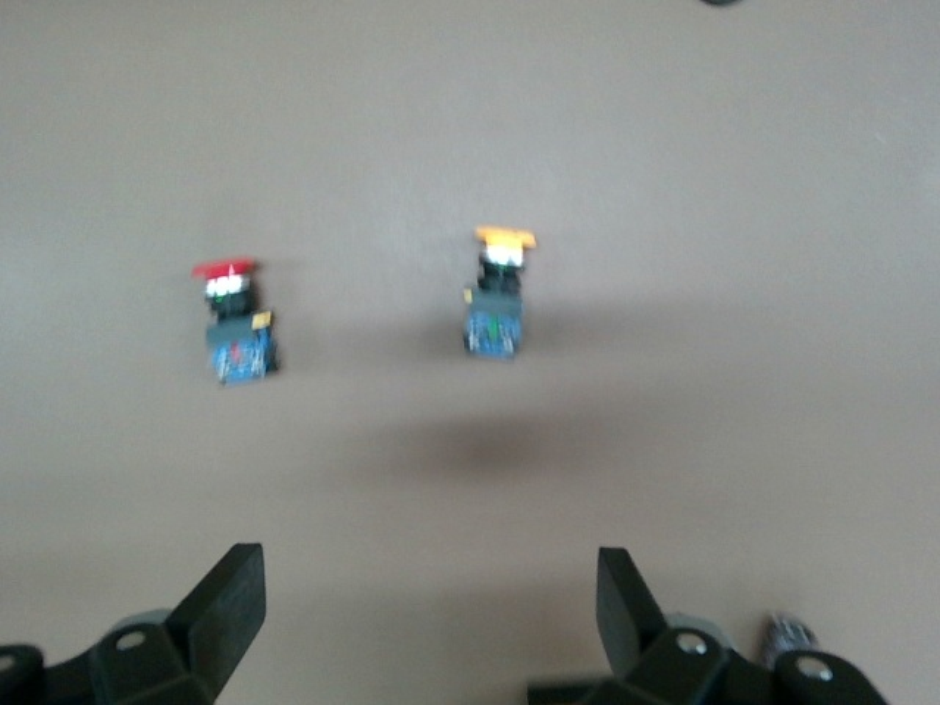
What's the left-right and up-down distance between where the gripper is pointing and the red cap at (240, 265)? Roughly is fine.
139 millimeters to the left and 94 millimeters up, roughly.
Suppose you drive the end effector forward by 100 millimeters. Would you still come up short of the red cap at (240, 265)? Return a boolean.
true
